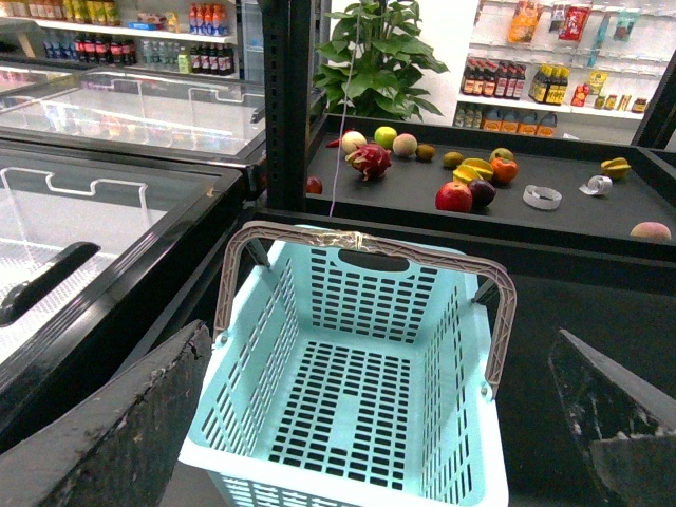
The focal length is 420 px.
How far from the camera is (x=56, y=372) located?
44.8 centimetres

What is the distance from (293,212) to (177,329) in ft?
1.329

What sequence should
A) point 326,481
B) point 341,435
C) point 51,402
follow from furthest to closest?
point 341,435, point 51,402, point 326,481

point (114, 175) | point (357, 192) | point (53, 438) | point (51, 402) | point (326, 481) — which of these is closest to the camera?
point (53, 438)

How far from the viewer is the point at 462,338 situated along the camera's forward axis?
1.697ft

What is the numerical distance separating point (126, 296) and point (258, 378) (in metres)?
0.207

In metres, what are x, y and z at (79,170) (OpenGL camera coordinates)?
(-0.562, 0.194, -0.911)

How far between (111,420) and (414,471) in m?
0.550

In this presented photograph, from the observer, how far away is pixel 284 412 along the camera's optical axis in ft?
1.977

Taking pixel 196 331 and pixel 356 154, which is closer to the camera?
pixel 196 331

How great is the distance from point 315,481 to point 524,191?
125.5 centimetres

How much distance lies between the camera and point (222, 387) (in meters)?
0.440

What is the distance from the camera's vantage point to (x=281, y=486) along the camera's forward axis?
1.077ft

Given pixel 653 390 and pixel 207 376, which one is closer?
pixel 653 390

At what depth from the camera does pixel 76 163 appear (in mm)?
909

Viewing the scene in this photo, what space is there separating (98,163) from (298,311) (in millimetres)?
581

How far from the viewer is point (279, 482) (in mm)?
330

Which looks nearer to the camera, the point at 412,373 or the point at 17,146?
the point at 412,373

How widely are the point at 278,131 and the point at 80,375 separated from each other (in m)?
0.579

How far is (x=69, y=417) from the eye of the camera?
2.63 inches

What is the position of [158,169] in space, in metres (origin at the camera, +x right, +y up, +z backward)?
(-0.387, 0.195, -0.908)

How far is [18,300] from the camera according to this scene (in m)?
0.507

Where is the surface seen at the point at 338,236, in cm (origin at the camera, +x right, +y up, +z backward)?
(0.1, 2.3, -41.2)
